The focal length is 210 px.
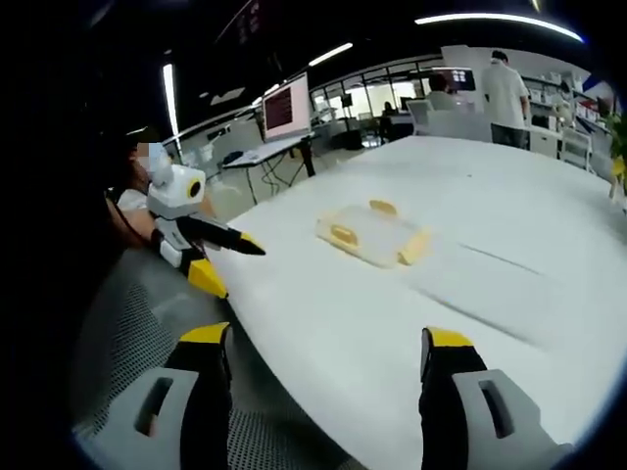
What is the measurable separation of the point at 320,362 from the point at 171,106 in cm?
551.5

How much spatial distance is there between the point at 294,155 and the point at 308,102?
4.614m

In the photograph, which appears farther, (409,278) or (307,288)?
(307,288)

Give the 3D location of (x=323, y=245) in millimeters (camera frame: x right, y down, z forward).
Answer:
(5, 12, 353)

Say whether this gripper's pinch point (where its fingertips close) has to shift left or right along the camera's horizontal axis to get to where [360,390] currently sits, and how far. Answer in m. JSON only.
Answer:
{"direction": "right", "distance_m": 0.024}

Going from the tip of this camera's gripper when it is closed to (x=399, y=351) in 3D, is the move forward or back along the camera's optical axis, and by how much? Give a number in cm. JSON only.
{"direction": "forward", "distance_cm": 4.0}

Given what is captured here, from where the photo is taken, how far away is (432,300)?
20.3cm

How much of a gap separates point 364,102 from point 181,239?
18.791 ft

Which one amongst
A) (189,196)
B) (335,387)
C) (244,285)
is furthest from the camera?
(244,285)

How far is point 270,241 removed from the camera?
41.2 cm

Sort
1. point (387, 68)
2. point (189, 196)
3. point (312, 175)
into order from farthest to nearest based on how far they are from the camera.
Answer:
point (387, 68)
point (312, 175)
point (189, 196)

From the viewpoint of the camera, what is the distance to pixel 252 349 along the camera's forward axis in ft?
0.692

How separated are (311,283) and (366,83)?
19.120ft

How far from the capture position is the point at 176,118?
3.730 m

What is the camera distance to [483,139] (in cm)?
93.1

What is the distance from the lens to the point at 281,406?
0.478 ft

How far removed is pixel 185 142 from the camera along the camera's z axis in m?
4.342

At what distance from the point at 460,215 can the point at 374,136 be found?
5090mm

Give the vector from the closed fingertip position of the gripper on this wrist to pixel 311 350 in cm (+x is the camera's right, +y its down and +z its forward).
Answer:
(-2.1, 6.2, 6.9)

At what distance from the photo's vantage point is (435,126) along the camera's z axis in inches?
42.39

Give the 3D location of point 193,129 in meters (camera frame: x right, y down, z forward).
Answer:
(-3.443, -2.947, 4.290)

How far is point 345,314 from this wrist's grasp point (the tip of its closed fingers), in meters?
0.103

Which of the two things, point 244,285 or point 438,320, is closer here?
point 438,320

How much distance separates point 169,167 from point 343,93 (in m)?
5.595

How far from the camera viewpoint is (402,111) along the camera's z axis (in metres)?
3.904

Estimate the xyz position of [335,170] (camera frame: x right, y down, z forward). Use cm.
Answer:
(5.4, -24.7, 73.1)

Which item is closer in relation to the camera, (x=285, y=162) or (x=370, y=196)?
(x=370, y=196)
